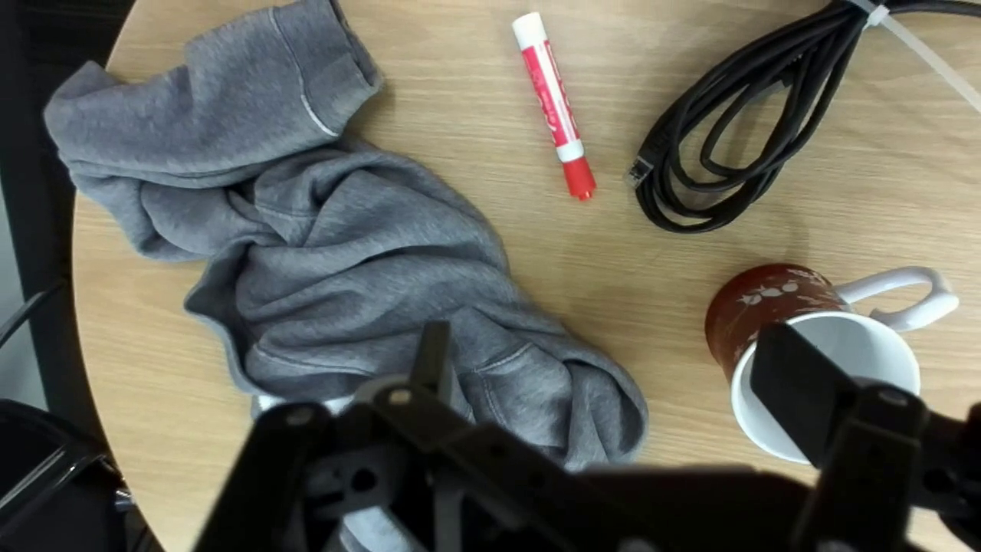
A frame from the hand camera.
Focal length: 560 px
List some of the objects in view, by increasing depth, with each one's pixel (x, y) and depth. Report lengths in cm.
1. brown and white mug: [871, 348], 30.5 cm
2. black cable: [811, 55], 30.5 cm
3. red marker: [529, 30], 33.7 cm
4. gray sweatshirt: [329, 255], 34.4 cm
5. black chair: [59, 486], 90.5 cm
6. black cable: [24, 313], 123.9 cm

